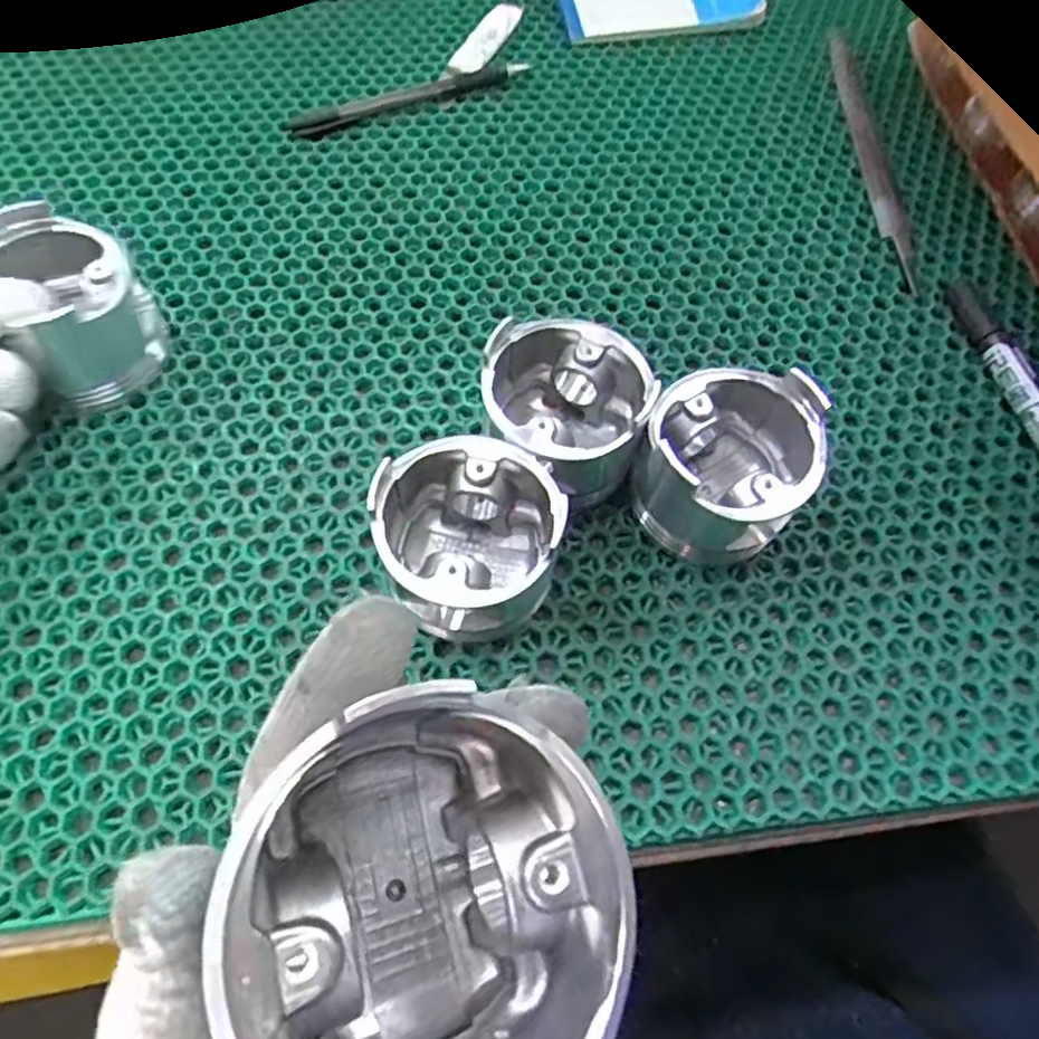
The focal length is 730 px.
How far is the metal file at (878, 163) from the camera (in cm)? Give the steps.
Opposite edges: (830, 32), (915, 293)
Physical size parallel to the image plane ≈ 16.9 cm
Size in pixels = sqrt((915 - 830)^2 + (293 - 32)^2) = 274 px
Distance from the camera = focal length * physical size / size in pixels = 730 * 16.9 / 274 = 45.0 cm
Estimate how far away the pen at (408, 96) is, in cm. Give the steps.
Opposite edges: (287, 132), (527, 64)
Physical size parallel to the image plane ≈ 15.4 cm
Size in pixels = sqrt((527 - 287)^2 + (132 - 64)^2) = 249 px
Distance from the camera = focal length * physical size / size in pixels = 730 * 15.4 / 249 = 45.1 cm
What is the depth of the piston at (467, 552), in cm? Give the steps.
Opposite edges: (467, 434), (467, 643)
Physical size parallel to the image plane ≈ 8.3 cm
Size in pixels = 643 - 434 = 209 px
Distance from the camera = focal length * physical size / size in pixels = 730 * 8.3 / 209 = 29.0 cm
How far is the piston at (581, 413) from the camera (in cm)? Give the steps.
Opposite edges: (574, 319), (574, 508)
Physical size parallel to the image plane ≈ 8.2 cm
Size in pixels = 508 - 319 = 189 px
Distance from the camera = focal length * physical size / size in pixels = 730 * 8.2 / 189 = 31.7 cm
